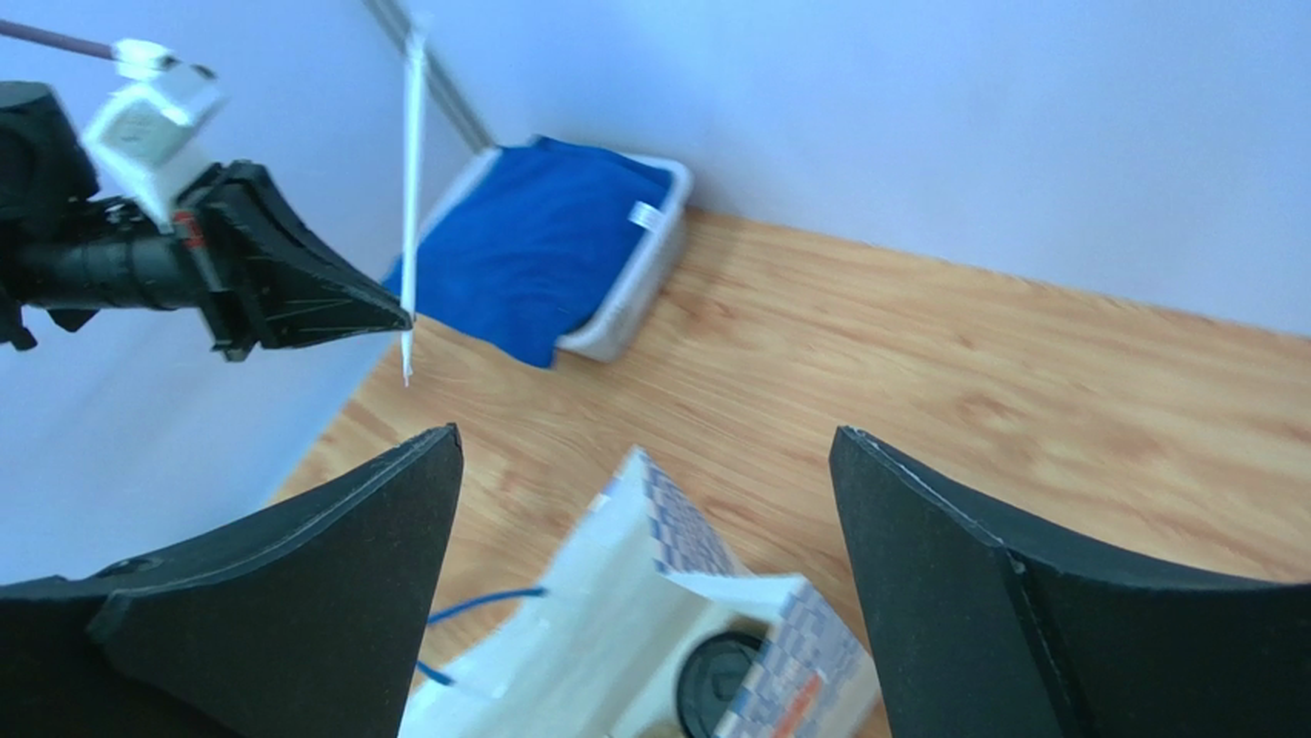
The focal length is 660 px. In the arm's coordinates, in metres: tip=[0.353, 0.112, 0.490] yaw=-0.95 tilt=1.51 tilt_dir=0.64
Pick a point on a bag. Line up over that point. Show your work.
Bag: at (590, 669)
Spot straight below the gripper: (847, 711)
Error right in the picture ≈ -0.166 m
Error up in the picture ≈ 0.028 m
Picture right, in the arm's axes = (cos(yaw), sin(yaw)) = (cos(-0.95), sin(-0.95)) = (0.582, -0.813)
Picture up, in the arm's axes = (-sin(yaw), cos(yaw)) = (0.813, 0.582)
Move = error right × picture right + error up × picture up = -0.166 × (0.582, -0.813) + 0.028 × (0.813, 0.582) = (-0.074, 0.151) m
Target = tip + move = (0.353, 0.112) + (-0.074, 0.151) = (0.279, 0.263) m
Length of the move = √((-0.074)² + 0.151²) = 0.168 m
Already lined up (within 0.02 m)? 0.168 ≥ 0.02, so no
